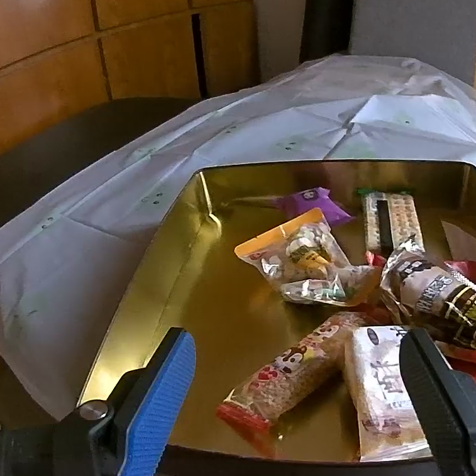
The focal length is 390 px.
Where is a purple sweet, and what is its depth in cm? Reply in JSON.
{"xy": [315, 202], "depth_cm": 32.6}
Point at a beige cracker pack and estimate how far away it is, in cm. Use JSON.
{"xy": [384, 394], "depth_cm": 17.3}
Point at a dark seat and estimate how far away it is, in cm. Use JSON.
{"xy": [41, 161], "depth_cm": 59.5}
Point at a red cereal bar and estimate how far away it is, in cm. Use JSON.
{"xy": [293, 375], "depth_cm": 20.3}
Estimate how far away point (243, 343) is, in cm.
25.8
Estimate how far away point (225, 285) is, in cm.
30.6
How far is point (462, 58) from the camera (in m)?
0.895
